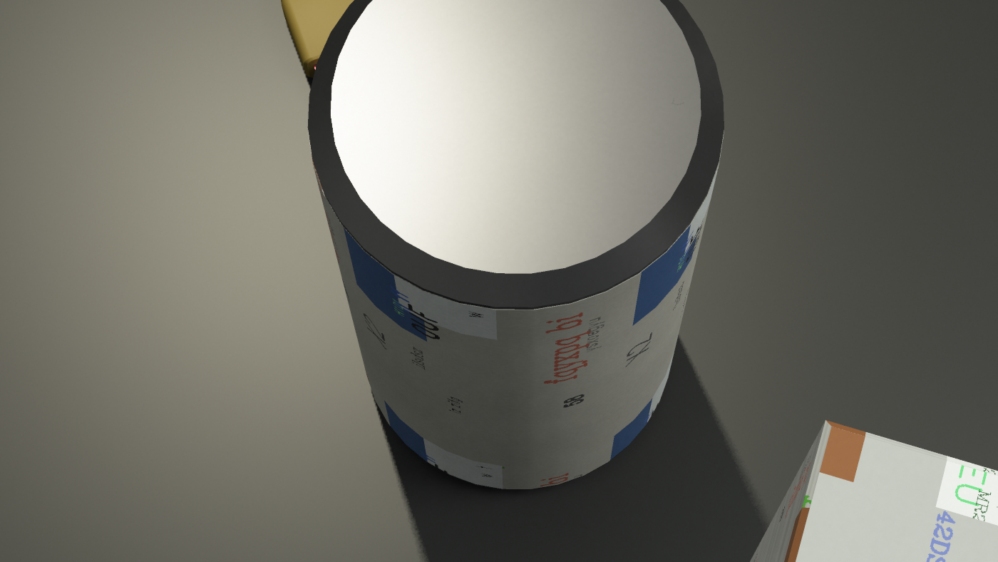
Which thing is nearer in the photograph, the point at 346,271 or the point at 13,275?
the point at 346,271

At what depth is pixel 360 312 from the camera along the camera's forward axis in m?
0.34

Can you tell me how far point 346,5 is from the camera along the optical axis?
1.417 feet

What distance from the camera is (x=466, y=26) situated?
30.3cm

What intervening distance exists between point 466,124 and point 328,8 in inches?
5.65

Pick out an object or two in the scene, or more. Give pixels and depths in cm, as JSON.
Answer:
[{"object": "can", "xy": [516, 218], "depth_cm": 29.2}]

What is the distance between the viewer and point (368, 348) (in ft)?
1.17

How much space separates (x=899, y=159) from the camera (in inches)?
16.82

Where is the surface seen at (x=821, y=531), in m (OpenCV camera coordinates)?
(0.037, 0.029, 0.218)

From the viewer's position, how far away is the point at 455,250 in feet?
0.95

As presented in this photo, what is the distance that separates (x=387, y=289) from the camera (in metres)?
0.30

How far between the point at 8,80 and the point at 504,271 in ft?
0.63

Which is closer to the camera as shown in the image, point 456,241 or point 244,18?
point 456,241

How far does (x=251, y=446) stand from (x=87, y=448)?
0.04 m

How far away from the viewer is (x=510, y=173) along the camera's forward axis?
0.29 metres

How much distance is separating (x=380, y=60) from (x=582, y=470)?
0.404ft

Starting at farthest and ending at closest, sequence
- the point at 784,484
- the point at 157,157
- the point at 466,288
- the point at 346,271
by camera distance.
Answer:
the point at 157,157
the point at 784,484
the point at 346,271
the point at 466,288

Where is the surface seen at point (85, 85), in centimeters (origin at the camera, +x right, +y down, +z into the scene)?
(-9.4, -4.5, 43.6)
